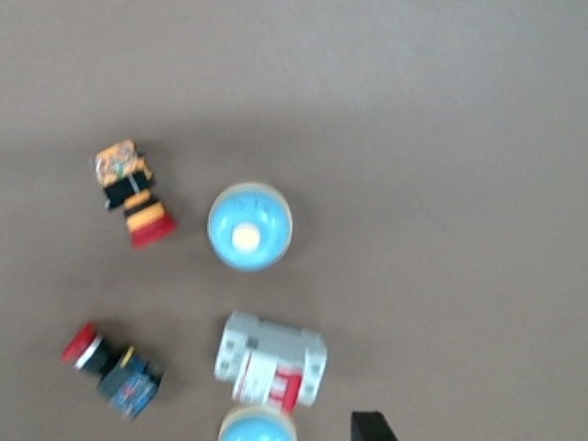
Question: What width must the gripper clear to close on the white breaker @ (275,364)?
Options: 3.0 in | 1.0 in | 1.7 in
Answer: 3.0 in

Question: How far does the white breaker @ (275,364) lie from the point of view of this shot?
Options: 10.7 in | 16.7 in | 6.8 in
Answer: 16.7 in

